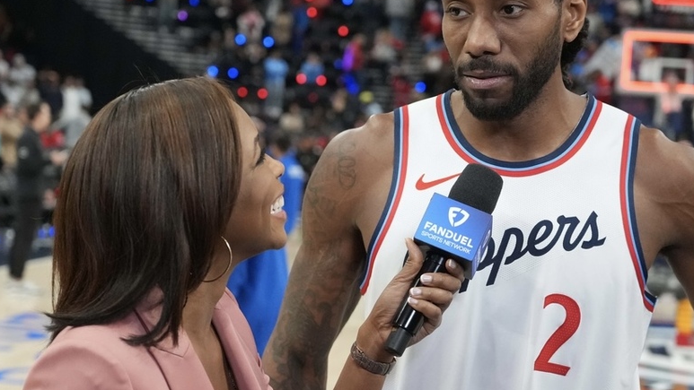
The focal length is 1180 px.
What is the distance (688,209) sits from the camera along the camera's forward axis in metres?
2.18

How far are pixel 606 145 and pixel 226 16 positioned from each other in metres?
17.7

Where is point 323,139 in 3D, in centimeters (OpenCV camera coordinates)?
(-33, -79, 1664)

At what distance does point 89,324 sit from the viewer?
1616mm

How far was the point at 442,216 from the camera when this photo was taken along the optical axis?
5.86 feet

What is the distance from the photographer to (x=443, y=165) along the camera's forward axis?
2210mm

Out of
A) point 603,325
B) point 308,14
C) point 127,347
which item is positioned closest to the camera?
point 127,347

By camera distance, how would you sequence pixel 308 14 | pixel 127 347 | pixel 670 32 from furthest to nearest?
pixel 308 14
pixel 670 32
pixel 127 347

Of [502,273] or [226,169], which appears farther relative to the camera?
[502,273]

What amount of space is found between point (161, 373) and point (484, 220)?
0.54 metres

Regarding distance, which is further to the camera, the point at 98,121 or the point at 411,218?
the point at 411,218

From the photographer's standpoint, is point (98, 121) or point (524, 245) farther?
point (524, 245)

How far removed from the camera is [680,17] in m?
17.4

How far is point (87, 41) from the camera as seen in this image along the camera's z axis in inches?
780

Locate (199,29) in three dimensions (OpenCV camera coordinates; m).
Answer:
(-2.48, -2.80, 19.87)

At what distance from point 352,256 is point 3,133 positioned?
12686 millimetres

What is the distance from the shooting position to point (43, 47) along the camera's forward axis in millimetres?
20113

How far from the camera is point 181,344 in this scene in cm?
171

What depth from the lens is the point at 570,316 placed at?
2.11 m

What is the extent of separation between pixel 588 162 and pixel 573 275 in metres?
0.23

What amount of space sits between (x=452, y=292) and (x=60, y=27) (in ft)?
62.6

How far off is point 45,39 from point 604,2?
9.33 meters

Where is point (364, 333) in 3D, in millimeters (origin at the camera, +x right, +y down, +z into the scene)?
(29, 220, 1867)
